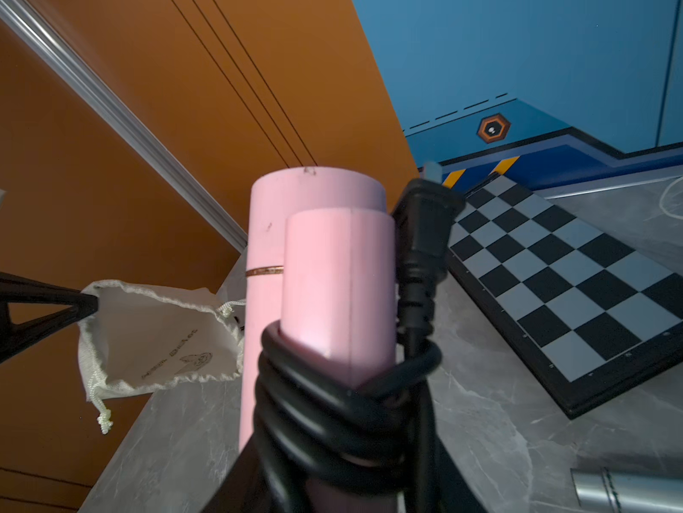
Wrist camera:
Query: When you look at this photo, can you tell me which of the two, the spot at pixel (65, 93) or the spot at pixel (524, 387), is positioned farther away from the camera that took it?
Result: the spot at pixel (65, 93)
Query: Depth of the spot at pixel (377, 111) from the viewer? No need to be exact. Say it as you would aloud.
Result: forty-nine centimetres
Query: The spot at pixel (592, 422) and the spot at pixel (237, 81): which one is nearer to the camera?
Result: the spot at pixel (592, 422)
